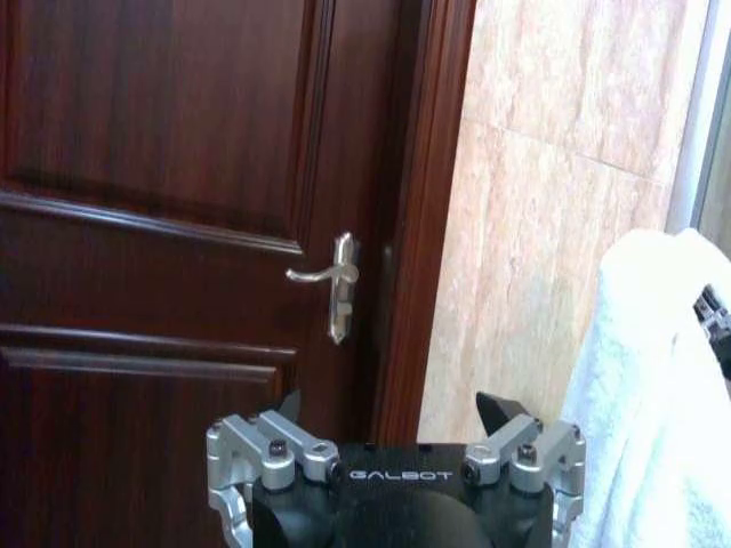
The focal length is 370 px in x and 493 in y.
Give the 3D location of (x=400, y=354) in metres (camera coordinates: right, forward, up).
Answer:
(0.043, 0.564, -0.089)

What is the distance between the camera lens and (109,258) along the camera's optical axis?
1.754ft

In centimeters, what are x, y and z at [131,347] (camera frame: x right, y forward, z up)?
(-36.5, 55.6, -8.1)

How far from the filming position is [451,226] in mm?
588

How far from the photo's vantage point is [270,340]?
0.62 metres

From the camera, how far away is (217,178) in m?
0.57

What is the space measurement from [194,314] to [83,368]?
163mm

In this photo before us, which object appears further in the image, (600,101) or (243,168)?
(600,101)

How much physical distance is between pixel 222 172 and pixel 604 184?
0.67m

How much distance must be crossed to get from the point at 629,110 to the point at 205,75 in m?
0.73

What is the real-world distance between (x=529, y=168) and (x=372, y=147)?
26.5cm

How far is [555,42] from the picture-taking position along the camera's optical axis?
24.02 inches

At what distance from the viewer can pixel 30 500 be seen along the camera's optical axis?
21.33 inches

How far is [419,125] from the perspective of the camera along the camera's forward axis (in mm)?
547

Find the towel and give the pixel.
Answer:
[661,378]

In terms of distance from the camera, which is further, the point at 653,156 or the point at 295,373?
the point at 653,156

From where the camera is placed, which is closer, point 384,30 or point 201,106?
point 201,106

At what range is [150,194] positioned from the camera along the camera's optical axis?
0.54m
